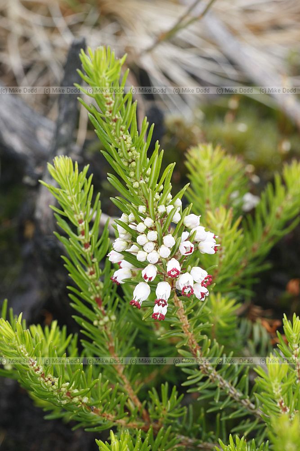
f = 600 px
Input: Please, the length of the heather sprig near (144,196)? A rough figure will do.
Output: 2 in
